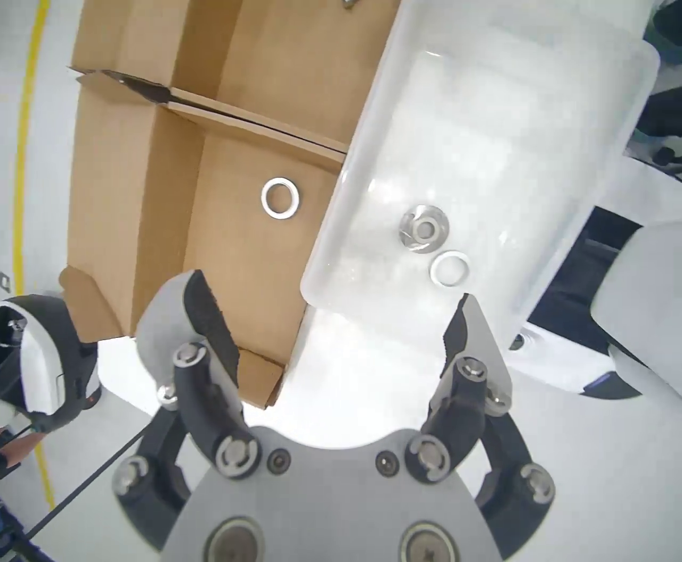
What's the depth to the point at [180, 45]?
1. 24.5 cm
2. 38.6 cm
3. 60.8 cm
1
Need to know the nearer one: the point at [502, 496] or the point at [407, 220].
1. the point at [502, 496]
2. the point at [407, 220]
1
distance camera the point at [148, 269]
1. 33.8 cm
2. 22.7 cm
3. 50.2 cm
1
The point at [518, 212] is how far from the camera?
1. 27.8 cm
2. 61.1 cm
1
What distance is the point at [538, 190] from the camera at?
1. 26.9 cm
2. 13.0 cm
1
For this image, determine the depth of the point at [461, 347].
1. 2.2 cm
2. 4.6 cm
3. 9.5 cm
3
what is distance between the point at [180, 45] and the point at [461, 347]
1. 56.8 cm
2. 37.3 cm
3. 86.5 cm
4. 131.6 cm
2
What is the distance between the point at [407, 220] and the point at [518, 212], measured point to point?
1. 3.2 cm
2. 7.8 cm
3. 5.0 cm
4. 12.2 cm
4
